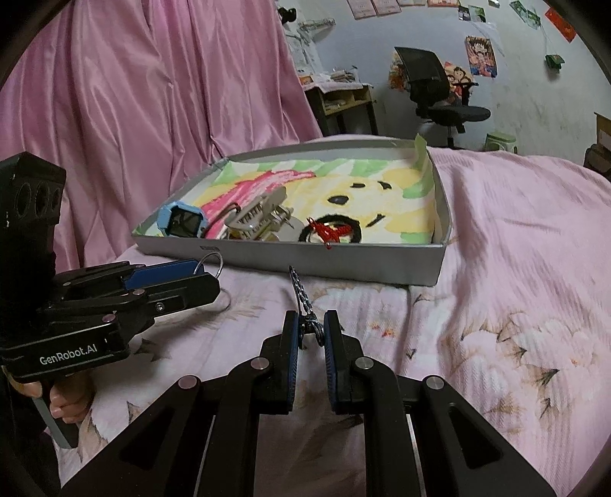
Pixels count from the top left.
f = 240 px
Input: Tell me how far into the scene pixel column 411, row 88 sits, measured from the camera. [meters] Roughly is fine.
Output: Roughly 1.13 meters from the viewpoint.
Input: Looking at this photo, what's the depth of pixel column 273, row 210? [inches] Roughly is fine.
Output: Roughly 8 inches.
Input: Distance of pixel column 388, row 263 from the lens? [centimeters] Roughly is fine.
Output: Around 14 centimeters.
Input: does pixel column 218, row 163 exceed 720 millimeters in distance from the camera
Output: No.
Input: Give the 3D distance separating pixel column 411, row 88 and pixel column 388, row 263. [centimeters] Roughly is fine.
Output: Around 163 centimeters.
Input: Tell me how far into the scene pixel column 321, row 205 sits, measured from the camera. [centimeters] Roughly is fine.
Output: Estimated at 24 centimeters.
